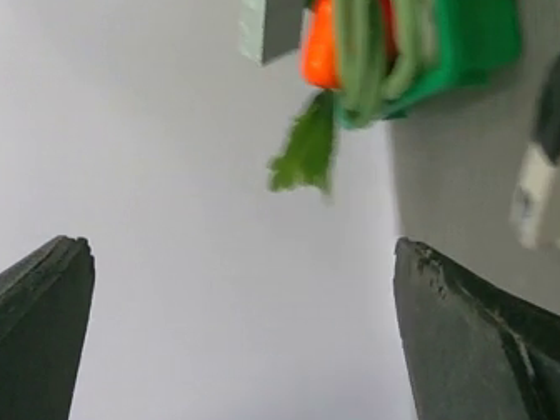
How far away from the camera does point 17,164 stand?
64.1cm

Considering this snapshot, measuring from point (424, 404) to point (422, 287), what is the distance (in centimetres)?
2.2

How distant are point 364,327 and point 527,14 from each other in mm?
412

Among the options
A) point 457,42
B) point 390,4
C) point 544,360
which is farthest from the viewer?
point 390,4

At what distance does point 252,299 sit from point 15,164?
0.280 m

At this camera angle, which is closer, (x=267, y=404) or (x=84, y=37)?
(x=84, y=37)

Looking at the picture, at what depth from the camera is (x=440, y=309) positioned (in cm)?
11.6

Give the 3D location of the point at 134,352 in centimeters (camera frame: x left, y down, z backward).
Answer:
(15.1, 14.6, -67.9)

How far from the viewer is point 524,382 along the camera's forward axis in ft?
0.270

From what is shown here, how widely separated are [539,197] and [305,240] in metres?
0.364

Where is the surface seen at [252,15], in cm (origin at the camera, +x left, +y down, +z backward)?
(0.6, -4.0, -13.1)

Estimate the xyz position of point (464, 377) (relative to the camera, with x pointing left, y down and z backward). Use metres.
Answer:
(-0.029, 0.026, -0.105)

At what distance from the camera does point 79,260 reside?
0.136m

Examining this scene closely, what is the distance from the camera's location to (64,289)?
12.5cm

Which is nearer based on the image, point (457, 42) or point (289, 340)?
point (457, 42)

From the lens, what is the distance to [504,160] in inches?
18.27

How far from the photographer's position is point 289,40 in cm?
13.8

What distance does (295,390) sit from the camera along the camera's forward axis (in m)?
0.723

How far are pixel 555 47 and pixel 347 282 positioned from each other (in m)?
0.389

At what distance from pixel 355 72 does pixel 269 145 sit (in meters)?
0.235

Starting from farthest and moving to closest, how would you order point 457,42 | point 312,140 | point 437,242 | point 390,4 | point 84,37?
point 84,37 > point 437,242 > point 312,140 > point 390,4 > point 457,42

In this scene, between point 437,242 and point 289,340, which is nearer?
point 437,242

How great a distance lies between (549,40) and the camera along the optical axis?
0.398 m
